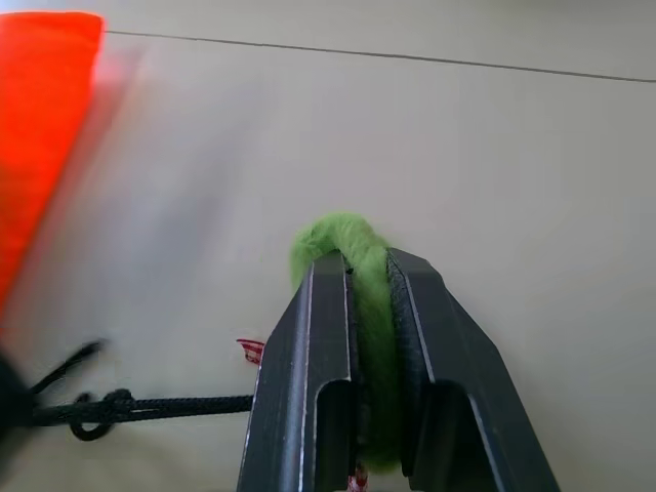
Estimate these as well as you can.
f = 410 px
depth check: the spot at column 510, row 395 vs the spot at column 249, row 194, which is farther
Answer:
The spot at column 249, row 194.
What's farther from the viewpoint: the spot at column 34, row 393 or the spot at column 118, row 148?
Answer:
The spot at column 118, row 148.
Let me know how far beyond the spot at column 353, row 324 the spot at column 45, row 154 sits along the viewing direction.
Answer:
4 inches.
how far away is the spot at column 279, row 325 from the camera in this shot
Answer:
3 inches.
